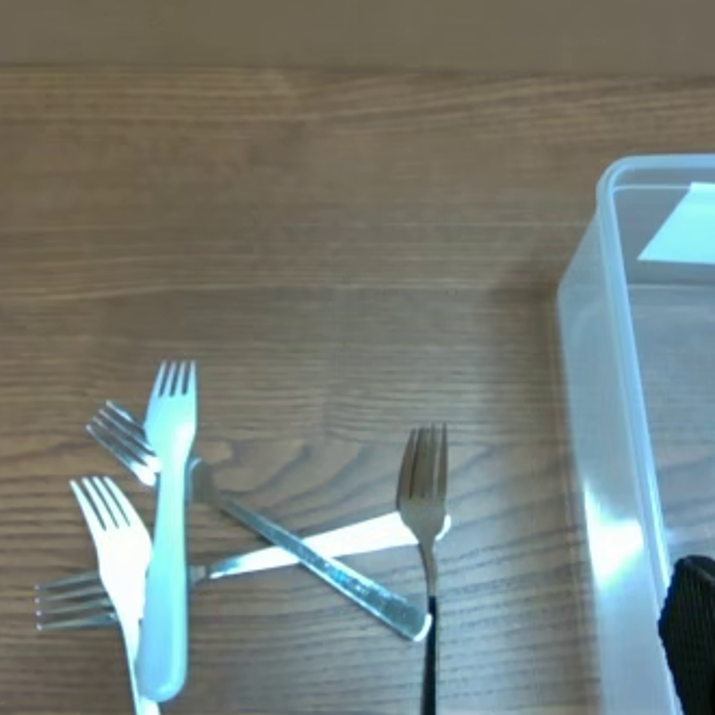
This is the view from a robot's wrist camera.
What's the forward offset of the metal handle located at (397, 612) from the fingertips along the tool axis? 17 centimetres
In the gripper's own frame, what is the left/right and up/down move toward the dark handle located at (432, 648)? 5 centimetres to the right / 20 centimetres down
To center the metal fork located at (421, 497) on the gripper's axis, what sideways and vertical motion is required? 5 centimetres to the right / 16 centimetres down
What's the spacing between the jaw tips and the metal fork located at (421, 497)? 26 centimetres
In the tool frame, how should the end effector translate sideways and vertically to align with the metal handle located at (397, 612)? 3 centimetres to the right / 19 centimetres down
